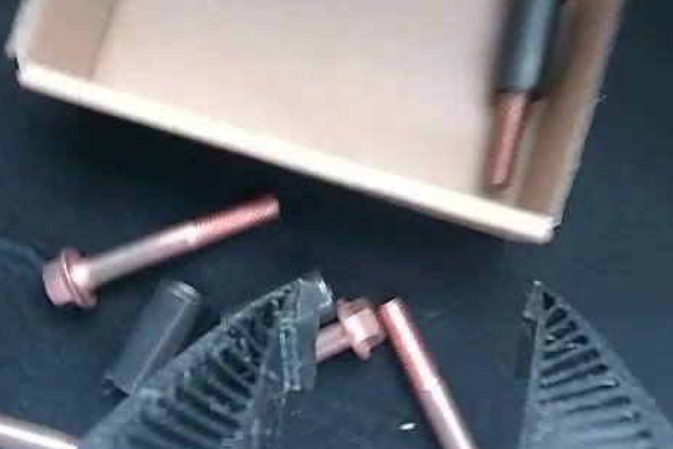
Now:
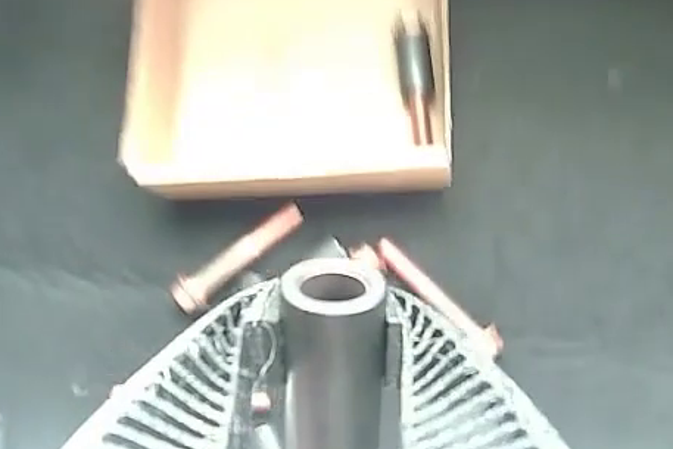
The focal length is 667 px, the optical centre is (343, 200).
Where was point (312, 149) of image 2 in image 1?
[329, 116]
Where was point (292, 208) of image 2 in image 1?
[270, 204]
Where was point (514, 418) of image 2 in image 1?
on the gripper
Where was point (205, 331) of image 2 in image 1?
on the gripper
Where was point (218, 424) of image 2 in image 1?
on the gripper
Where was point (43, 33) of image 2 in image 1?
out of view
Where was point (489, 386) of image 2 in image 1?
on the gripper
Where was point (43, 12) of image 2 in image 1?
out of view
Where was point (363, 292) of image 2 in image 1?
moved
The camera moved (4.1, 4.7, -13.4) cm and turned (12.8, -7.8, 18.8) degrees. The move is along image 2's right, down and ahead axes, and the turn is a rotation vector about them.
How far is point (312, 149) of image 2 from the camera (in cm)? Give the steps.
Same point in image 1: (329, 116)
Lens distortion: small
With the camera's turn undone = (329, 116) rotated by (-12.8, 7.8, -18.8) degrees = (417, 257)
Parallax in y = 257 - 149 = 108 px
Pixels from centre = 257 - 200 = 57 px
Depth = (focal length * move down - pixels from centre * move ahead) / parallax = (667 * 4.7 - 57 * (-13.4)) / 108 = (3134.9 - (-763.8)) / 108 = 3898.7 / 108 = 36.1 cm
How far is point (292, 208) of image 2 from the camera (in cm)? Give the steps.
Same point in image 1: (270, 204)
Lens distortion: small
With the camera's turn undone = (270, 204) rotated by (-12.8, 7.8, -18.8) degrees = (389, 362)
Parallax in y = 362 - 208 = 154 px
Pixels from centre = 362 - 200 = 162 px
Depth = (focal length * move down - pixels from centre * move ahead) / parallax = (667 * 4.7 - 162 * (-13.4)) / 154 = (3134.9 - (-2170.8)) / 154 = 5305.7 / 154 = 34.5 cm
